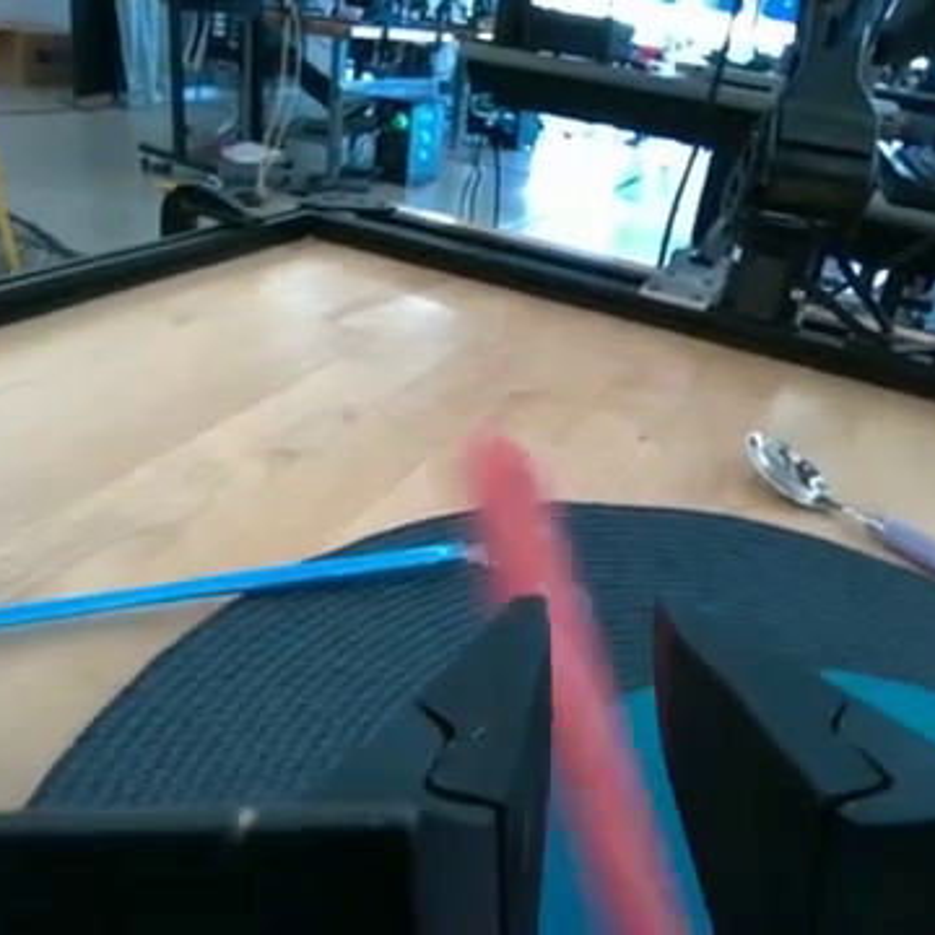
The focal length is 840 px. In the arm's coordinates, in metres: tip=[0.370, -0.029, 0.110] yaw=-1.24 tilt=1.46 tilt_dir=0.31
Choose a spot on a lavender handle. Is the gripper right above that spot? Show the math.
Lavender handle: at (905, 541)
Going straight down, the gripper lands: below the picture
Error right in the picture: about 0.183 m
Error up in the picture: about 0.233 m
Picture right, in the arm's axes = (cos(yaw), sin(yaw)) = (cos(-1.24), sin(-1.24)) = (0.325, -0.946)
Picture up, in the arm's axes = (-sin(yaw), cos(yaw)) = (0.946, 0.325)
Move = error right * picture right + error up * picture up = 0.183 * (0.325, -0.946) + 0.233 * (0.946, 0.325) = (0.280, -0.097) m
New position = tip + move = (0.370, -0.029) + (0.280, -0.097) = (0.650, -0.126) m
Distance to move = sqrt(0.280^2 + (-0.097)^2) = 0.296 m
Lined up (within 0.02 m)? 0.296 >= 0.02, so no
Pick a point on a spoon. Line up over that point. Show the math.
Spoon: at (783, 466)
Going straight down, the gripper lands: below the picture
Error right in the picture: about 0.139 m
Error up in the picture: about 0.285 m
Picture right, in the arm's axes = (cos(yaw), sin(yaw)) = (cos(-1.24), sin(-1.24)) = (0.325, -0.946)
Picture up, in the arm's axes = (-sin(yaw), cos(yaw)) = (0.946, 0.325)
Move = error right * picture right + error up * picture up = 0.139 * (0.325, -0.946) + 0.285 * (0.946, 0.325) = (0.315, -0.039) m
New position = tip + move = (0.370, -0.029) + (0.315, -0.039) = (0.685, -0.068) m
Distance to move = sqrt(0.315^2 + (-0.039)^2) = 0.317 m
Lined up before moving (within 0.02 m)? 0.317 >= 0.02, so no
